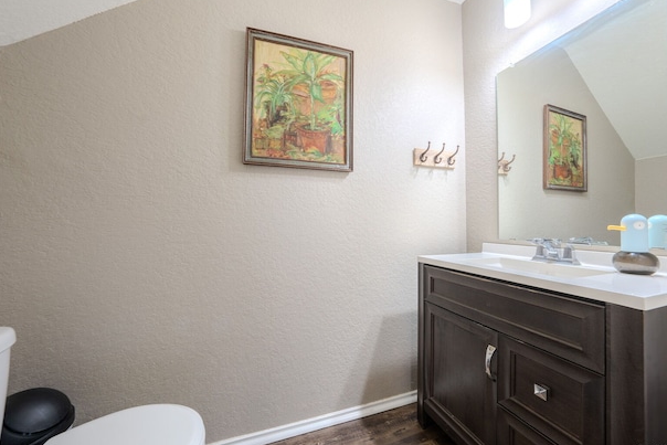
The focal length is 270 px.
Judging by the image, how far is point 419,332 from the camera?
135cm

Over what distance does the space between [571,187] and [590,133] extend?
24cm

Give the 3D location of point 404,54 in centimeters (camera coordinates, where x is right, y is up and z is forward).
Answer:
(41, 98, 156)

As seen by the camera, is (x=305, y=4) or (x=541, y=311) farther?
(x=305, y=4)

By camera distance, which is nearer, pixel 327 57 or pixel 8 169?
pixel 8 169

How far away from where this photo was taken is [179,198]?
1.16m

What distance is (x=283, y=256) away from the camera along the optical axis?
1.31 m

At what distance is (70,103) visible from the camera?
1042 mm

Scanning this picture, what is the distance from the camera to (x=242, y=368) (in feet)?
4.05

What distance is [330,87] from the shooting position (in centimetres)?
138

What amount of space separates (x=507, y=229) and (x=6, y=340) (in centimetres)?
206

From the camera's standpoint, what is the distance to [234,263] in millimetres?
1233

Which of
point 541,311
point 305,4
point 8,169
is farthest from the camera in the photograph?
point 305,4

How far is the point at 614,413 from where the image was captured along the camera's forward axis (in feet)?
2.16

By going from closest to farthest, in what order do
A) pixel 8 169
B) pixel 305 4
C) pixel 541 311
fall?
pixel 541 311 → pixel 8 169 → pixel 305 4

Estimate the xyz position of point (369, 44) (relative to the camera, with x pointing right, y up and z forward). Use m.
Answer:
(0.20, 0.98, 1.48)

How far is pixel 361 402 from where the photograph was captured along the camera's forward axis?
1443mm

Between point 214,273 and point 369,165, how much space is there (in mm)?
955

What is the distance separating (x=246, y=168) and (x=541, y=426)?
4.69ft

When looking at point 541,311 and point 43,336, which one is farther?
point 43,336

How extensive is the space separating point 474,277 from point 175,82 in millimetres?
1503

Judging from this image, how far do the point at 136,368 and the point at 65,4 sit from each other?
1439 mm

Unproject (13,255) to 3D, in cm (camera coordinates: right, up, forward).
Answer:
(-120, -12, 99)
